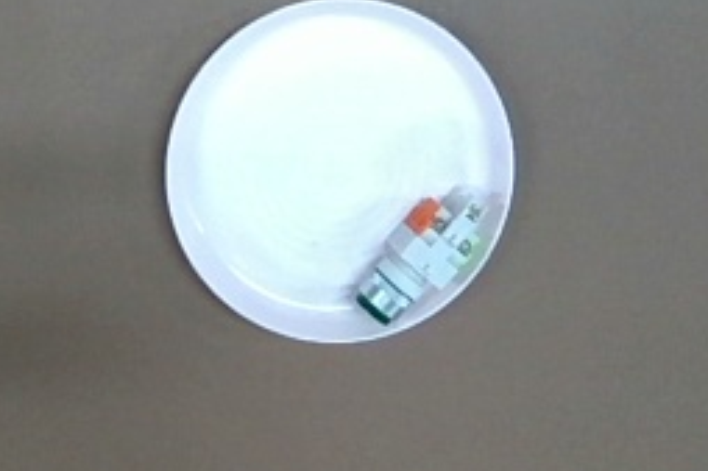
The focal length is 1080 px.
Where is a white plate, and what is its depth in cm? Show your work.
Location: (333, 112)
Edges: (165, 170), (511, 170)
Apparent span = 511 - 165 = 346 px
True span ≈ 18.4 cm
Depth = focal length * true span / apparent span = 1080 * 18.4 / 346 = 57.4 cm
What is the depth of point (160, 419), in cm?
60.8
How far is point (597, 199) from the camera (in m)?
0.593
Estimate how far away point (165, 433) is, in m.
0.610
